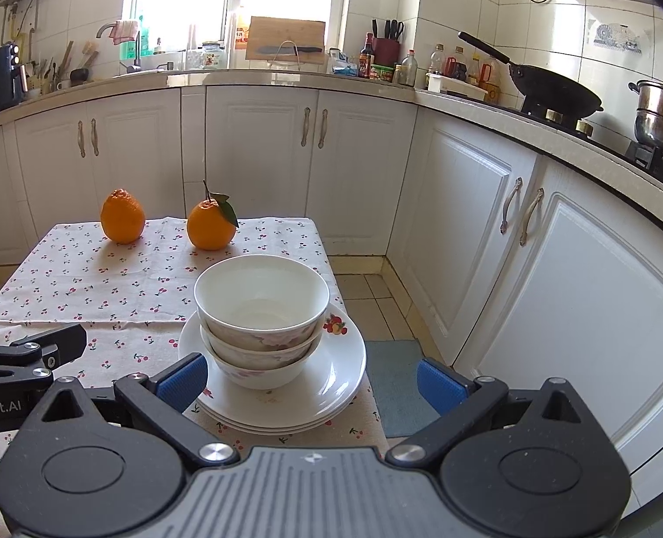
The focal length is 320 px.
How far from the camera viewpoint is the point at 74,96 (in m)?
0.739

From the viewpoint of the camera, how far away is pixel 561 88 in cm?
61.5

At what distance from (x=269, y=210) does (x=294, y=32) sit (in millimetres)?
869

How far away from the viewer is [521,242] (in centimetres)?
66.1

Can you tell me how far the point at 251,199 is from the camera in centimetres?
117.7

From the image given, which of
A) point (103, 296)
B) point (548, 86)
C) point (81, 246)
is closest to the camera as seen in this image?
point (103, 296)

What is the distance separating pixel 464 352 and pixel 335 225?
712 mm

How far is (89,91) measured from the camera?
0.750 m

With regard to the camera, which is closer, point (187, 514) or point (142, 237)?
point (187, 514)

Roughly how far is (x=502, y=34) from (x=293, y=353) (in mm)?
1714

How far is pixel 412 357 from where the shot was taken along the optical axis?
108.7 centimetres

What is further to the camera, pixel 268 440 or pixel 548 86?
pixel 548 86

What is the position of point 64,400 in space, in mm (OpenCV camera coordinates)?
(-71, 35, 60)

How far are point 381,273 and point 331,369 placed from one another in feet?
3.914

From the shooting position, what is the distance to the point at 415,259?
3.943 ft

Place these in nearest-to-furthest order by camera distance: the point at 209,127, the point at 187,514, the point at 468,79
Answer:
the point at 187,514 → the point at 209,127 → the point at 468,79

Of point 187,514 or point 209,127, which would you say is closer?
point 187,514

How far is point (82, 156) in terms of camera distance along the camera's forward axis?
0.895 meters

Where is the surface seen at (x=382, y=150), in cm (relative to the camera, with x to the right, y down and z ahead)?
(19.4, -44.7, 116.6)

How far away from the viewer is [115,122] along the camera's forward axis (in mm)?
873

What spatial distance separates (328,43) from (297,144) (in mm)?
702

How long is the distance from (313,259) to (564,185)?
0.531 meters

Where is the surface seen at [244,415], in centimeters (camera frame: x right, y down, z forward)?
(-7.2, 12.2, 24.6)
